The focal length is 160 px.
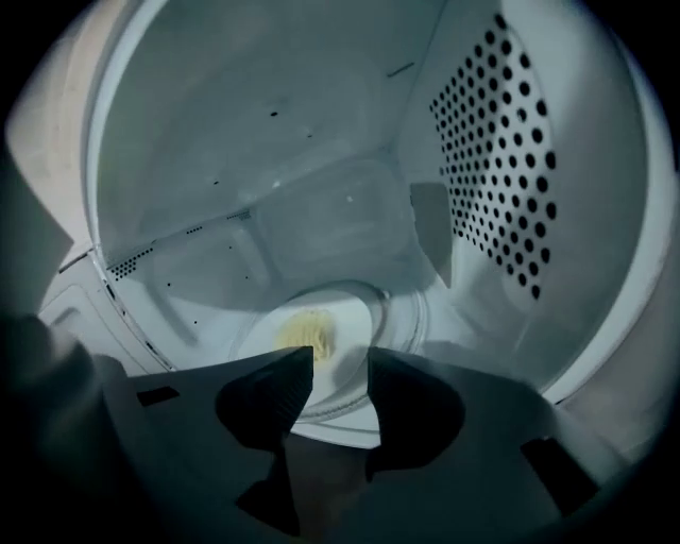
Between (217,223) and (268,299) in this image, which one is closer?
(217,223)

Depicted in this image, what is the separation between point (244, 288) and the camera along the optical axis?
0.947 ft

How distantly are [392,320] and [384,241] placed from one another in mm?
143

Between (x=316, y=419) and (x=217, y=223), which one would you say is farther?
(x=217, y=223)

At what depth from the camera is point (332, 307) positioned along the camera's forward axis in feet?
0.62

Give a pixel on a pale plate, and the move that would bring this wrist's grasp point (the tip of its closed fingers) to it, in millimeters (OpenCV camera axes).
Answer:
(351, 320), offset (20, -2, 58)

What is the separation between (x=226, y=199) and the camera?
0.20 meters

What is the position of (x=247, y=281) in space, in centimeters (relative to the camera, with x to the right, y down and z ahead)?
(-18.3, 1.8, 29.8)

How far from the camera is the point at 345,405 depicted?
0.341 ft

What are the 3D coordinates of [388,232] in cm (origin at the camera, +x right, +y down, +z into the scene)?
(8.0, -6.3, 24.7)

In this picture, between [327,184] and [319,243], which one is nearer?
[327,184]

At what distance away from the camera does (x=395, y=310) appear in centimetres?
16.7

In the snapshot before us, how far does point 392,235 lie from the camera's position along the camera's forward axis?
0.25 meters

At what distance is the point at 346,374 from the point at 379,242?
0.667 ft

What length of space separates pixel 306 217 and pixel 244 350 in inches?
8.82

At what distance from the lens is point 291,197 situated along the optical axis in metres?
0.25

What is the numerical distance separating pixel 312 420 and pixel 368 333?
8.9 centimetres

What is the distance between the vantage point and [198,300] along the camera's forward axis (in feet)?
0.67
